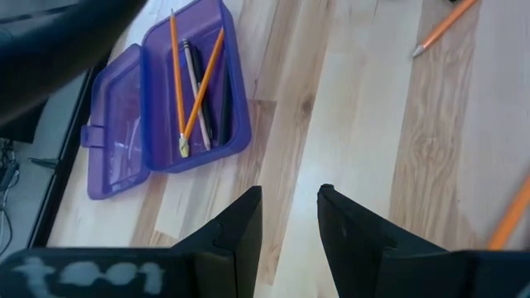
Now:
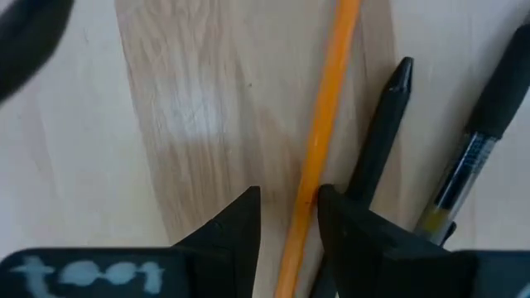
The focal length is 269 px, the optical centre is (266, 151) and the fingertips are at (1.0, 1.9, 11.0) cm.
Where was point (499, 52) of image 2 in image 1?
out of view
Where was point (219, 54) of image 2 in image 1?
[446, 182]
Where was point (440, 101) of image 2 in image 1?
out of view
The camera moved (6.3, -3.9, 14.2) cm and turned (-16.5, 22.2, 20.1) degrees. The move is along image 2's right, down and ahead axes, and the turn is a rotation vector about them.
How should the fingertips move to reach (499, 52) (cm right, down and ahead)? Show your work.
Same point in image 1: out of view, so can't triangulate
Estimated depth ≈ 10.0 cm
Right of the camera = (x − centre x) × depth / focal length = (499 − 266) × 10.0 / 269 = 8.7 cm
Down from the camera = (y − centre y) × depth / focal length = (52 − 151) × 10.0 / 269 = -3.7 cm
From the fingertips = (right, down, depth) − fingertips = (8.7, -3.7, 10.0) − (1.0, 1.9, 11.0) = (7.7, -5.6, -1.0) cm
Between the fingers? no
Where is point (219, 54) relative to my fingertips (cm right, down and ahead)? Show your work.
Same point in image 1: (446, 182)
Lens distortion: small
Corrected for the turn = (446, 182) rotated by (16.5, -22.2, -20.1) degrees = (313, 66)
Shift in x = 313 − 219 = 94 px
Pixels from centre = 313 − 266 = 47 px
Depth = (focal length × move right − pixels from centre × move ahead) / shift = (269 × 6.3 − 47 × 14.2) / 94 = (1694.7 − 667.4) / 94 = 1027.3 / 94 = 10.9 cm
Right of the camera = (x − centre x) × depth / focal length = (219 − 266) × 10.9 / 269 = -1.9 cm
Down from the camera = (y − centre y) × depth / focal length = (54 − 151) × 10.9 / 269 = -3.9 cm
From the fingertips = (right, down, depth) − fingertips = (-1.9, -3.9, 10.9) − (1.0, 1.9, 11.0) = (-2.9, -5.8, -0.1) cm
Between the fingers? no
